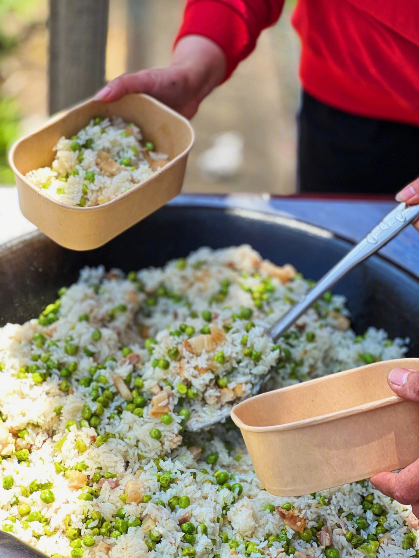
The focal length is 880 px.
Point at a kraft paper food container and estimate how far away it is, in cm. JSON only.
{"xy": [124, 204], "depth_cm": 68.5}
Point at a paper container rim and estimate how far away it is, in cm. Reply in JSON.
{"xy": [120, 195], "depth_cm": 67.7}
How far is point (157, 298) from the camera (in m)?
0.90
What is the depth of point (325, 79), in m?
0.98
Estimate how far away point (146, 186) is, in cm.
69.4
